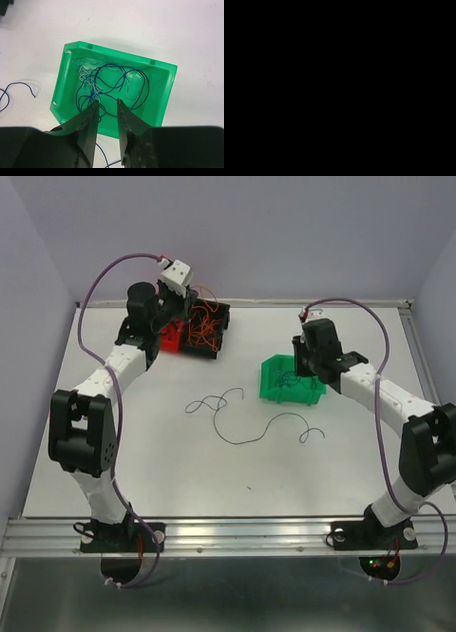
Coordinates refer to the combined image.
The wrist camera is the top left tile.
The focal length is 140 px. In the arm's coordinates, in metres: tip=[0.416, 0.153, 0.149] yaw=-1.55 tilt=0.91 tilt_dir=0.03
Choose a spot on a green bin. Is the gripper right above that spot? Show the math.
Green bin: at (164, 98)
Going straight down, the gripper lands at: (111, 97)
Error right in the picture: about 0.077 m
Error up in the picture: about 0.002 m
Picture right, in the arm's axes = (cos(yaw), sin(yaw)) = (cos(-1.55), sin(-1.55)) = (0.021, -1.000)
Picture up, in the arm's axes = (-sin(yaw), cos(yaw)) = (1.000, 0.021)
Move = error right * picture right + error up * picture up = 0.077 * (0.021, -1.000) + 0.002 * (1.000, 0.021) = (0.004, -0.077) m
Target = tip + move = (0.416, 0.153) + (0.004, -0.077) = (0.420, 0.076) m
Distance to move = sqrt(0.004^2 + (-0.077)^2) = 0.077 m
Lined up (within 0.02 m)? 0.077 >= 0.02, so no
